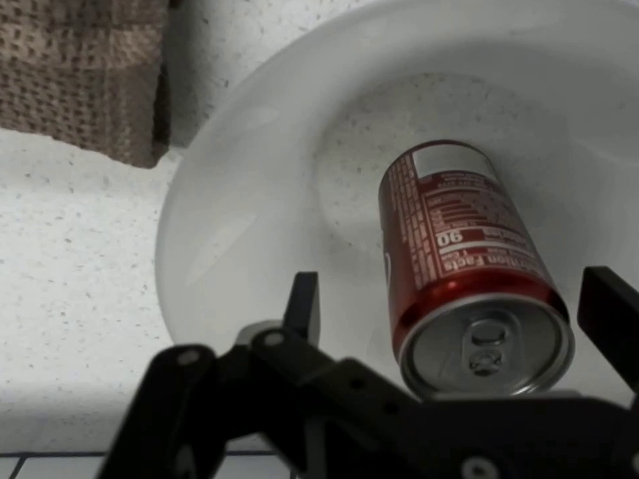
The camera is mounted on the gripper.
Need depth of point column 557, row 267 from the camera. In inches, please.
9.7 in

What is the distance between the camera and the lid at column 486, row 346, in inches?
5.8 in

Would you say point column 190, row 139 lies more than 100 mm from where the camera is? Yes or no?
yes

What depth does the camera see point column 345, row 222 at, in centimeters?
25.0 cm

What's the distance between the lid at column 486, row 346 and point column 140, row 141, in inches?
5.7 in

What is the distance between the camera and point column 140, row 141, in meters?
0.191 m

